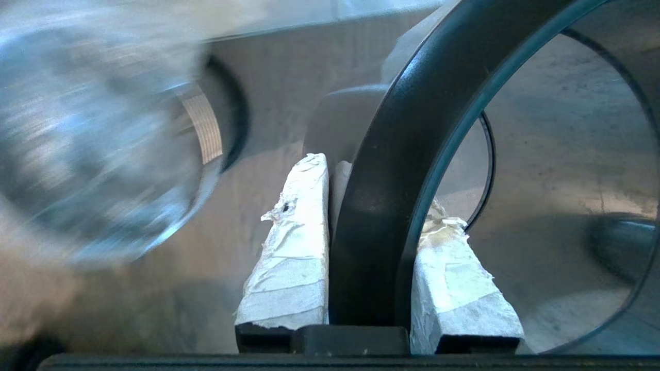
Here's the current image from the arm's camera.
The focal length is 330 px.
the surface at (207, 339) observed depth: 691 mm
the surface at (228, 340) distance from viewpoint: 700 mm
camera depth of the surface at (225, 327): 693 mm
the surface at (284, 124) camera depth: 631 mm
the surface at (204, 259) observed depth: 652 mm
